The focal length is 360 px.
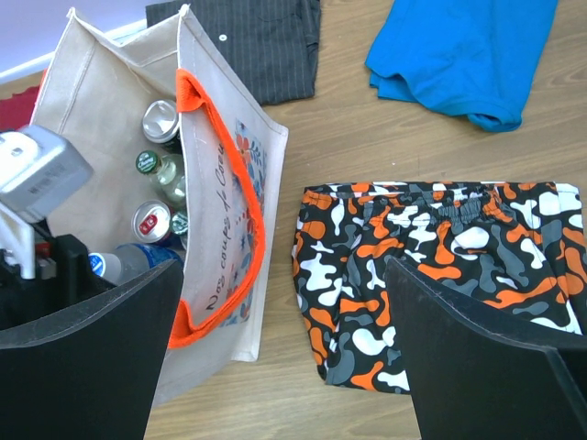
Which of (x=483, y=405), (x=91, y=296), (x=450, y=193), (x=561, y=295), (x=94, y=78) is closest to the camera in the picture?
(x=483, y=405)

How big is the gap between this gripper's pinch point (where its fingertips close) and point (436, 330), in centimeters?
6.9

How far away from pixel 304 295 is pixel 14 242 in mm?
338

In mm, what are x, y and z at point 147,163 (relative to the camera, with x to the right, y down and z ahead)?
(-162, -64, 391)

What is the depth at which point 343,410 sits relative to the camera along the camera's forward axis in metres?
0.45

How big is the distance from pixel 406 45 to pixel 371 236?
28.8 centimetres

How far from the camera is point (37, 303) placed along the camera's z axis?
0.632ft

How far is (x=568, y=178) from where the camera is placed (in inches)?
17.66

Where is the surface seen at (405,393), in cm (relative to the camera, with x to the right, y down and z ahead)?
(13.1, 20.4, 42.5)

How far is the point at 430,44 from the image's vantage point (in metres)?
0.50

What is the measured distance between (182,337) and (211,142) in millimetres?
163

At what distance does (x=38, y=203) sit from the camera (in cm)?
18.1

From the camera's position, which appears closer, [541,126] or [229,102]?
[229,102]

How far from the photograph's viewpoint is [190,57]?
30.7 cm

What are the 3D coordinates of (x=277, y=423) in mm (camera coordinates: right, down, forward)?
(-24, 263, 467)

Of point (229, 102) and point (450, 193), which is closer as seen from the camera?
point (229, 102)

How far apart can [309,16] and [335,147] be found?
0.22 metres

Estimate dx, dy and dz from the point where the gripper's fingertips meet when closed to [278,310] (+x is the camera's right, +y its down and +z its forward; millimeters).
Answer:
(-18, 102, 348)

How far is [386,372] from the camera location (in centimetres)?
43.7

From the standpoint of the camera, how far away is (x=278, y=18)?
572 millimetres

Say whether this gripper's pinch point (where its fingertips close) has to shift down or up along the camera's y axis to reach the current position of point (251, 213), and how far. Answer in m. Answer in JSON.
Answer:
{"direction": "up", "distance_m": 0.028}

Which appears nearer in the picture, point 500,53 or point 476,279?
point 476,279

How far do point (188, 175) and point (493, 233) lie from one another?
0.35 m

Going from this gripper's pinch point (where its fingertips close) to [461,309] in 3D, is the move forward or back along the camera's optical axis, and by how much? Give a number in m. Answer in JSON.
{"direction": "back", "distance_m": 0.058}

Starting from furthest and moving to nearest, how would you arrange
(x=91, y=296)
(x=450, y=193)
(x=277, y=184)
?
(x=277, y=184) → (x=450, y=193) → (x=91, y=296)

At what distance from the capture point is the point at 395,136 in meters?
0.51
